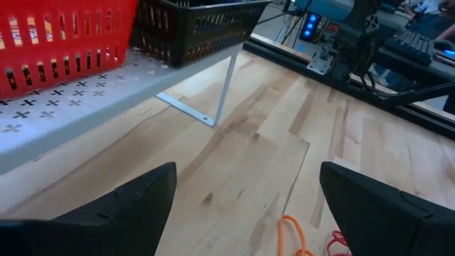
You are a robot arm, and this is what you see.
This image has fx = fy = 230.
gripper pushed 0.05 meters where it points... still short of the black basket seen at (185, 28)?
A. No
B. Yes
B
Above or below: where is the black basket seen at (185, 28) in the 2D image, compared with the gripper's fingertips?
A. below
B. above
B
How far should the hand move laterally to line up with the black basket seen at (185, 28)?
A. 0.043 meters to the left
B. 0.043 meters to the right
A
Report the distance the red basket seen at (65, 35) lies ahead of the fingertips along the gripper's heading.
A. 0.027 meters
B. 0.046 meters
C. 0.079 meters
B
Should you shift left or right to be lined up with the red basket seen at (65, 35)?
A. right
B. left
B
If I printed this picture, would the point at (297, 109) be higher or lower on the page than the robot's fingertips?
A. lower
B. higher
B
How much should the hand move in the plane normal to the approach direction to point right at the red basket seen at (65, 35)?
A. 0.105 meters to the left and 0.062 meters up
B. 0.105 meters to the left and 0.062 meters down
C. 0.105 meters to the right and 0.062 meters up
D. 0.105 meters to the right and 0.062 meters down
A
